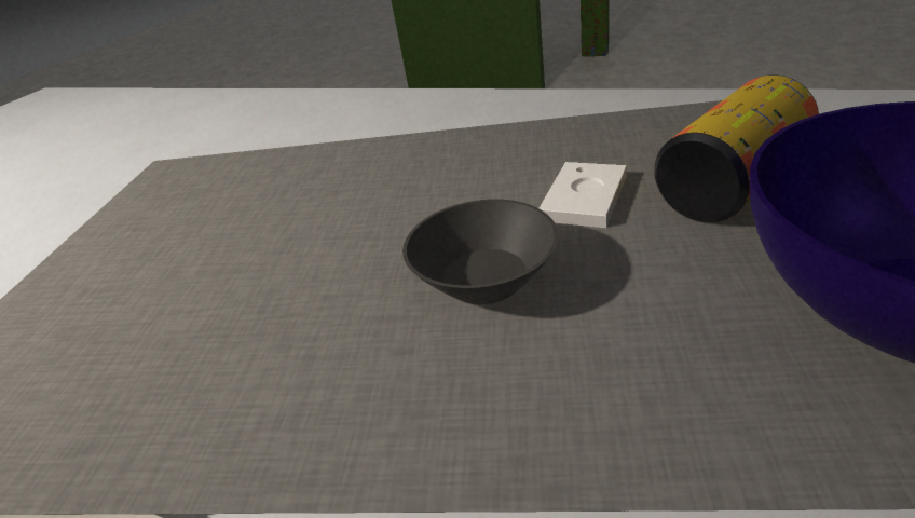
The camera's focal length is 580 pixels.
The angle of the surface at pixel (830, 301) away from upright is 21°.
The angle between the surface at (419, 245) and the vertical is 33°.
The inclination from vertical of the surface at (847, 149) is 18°.
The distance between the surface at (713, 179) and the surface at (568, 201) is 102 millimeters.
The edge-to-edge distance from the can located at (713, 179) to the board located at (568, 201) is 31 millimeters.
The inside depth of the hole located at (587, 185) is 3 millimeters.
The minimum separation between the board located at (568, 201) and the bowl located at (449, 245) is 35 millimeters.
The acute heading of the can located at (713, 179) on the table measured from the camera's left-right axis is 44°.
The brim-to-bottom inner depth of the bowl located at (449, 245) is 28 millimeters.
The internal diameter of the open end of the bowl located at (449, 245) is 95 millimeters.
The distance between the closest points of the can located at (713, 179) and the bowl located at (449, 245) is 89 millimeters.
